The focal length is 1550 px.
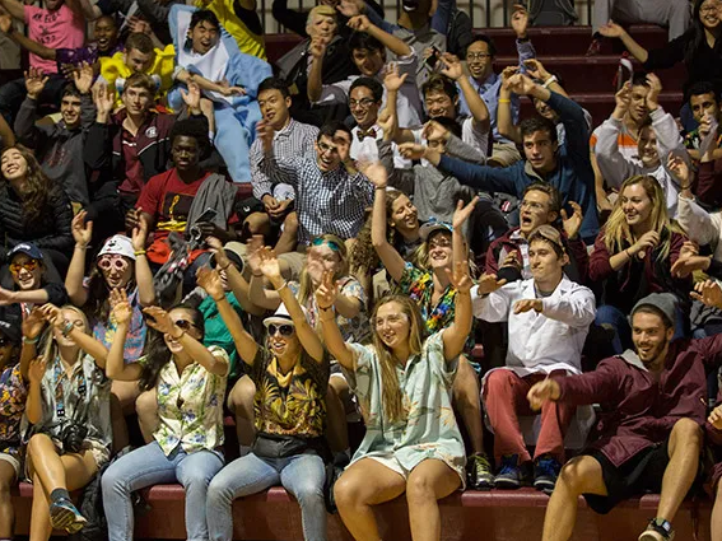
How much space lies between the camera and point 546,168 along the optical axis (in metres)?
7.68

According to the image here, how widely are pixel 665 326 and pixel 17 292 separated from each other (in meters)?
3.13

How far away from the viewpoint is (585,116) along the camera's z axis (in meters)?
7.93

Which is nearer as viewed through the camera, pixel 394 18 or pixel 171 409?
pixel 171 409

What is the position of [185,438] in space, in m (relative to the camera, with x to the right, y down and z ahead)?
(-0.77, 0.73, 6.73)

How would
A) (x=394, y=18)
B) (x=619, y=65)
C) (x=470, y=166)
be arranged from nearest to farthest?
(x=470, y=166), (x=619, y=65), (x=394, y=18)

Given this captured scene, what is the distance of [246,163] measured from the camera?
8.93 metres

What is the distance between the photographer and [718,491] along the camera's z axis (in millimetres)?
6081

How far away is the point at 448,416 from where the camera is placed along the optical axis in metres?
6.41

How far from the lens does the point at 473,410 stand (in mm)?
6588

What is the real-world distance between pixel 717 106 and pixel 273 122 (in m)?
2.44

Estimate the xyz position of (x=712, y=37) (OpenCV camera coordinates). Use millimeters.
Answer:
(2085, -1383, 9208)

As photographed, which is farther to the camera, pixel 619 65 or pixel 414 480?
pixel 619 65

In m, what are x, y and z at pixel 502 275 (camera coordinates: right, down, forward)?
(0.64, 0.02, 7.00)

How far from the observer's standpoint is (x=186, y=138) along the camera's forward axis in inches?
326

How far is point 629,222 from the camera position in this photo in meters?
7.22

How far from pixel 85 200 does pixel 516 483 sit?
11.0 feet

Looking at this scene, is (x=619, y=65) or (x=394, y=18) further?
(x=394, y=18)

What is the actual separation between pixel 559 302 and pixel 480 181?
1367 mm

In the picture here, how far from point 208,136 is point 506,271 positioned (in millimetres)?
2210

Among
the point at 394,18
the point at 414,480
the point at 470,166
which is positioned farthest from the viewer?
the point at 394,18

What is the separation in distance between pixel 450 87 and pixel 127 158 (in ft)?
6.19

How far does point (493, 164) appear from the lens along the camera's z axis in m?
8.18
